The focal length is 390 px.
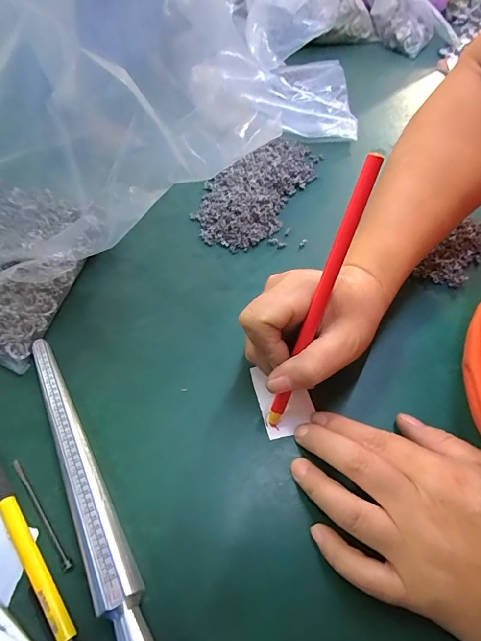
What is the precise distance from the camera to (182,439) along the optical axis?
0.25 meters

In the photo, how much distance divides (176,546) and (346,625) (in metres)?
0.10

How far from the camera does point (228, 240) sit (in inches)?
14.07

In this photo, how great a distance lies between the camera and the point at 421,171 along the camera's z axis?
10.81 inches

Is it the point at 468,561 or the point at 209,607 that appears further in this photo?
the point at 209,607

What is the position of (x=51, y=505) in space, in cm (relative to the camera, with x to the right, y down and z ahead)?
(-11.2, 10.9, 23.0)

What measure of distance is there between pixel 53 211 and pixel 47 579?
303 millimetres

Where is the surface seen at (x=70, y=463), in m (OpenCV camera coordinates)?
(-0.099, 0.084, 0.228)

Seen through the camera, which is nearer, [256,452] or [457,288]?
[256,452]

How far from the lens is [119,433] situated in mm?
255

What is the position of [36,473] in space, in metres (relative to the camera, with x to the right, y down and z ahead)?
(-0.126, 0.095, 0.241)

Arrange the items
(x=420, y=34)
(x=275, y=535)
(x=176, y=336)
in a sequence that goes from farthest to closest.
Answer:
(x=420, y=34)
(x=176, y=336)
(x=275, y=535)

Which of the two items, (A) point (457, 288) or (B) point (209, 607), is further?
(A) point (457, 288)

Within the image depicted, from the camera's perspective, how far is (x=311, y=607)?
0.685ft

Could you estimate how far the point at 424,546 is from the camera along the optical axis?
18.5 centimetres

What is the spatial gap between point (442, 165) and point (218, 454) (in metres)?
0.25

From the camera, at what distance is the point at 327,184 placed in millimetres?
414

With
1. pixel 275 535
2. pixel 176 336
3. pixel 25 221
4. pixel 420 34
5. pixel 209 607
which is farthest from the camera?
pixel 420 34

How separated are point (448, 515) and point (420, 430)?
59 millimetres

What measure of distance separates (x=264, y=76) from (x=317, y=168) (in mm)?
148

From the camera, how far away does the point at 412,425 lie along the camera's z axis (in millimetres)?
243

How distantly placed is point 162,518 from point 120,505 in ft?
0.08

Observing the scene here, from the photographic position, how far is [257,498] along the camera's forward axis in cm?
23.8
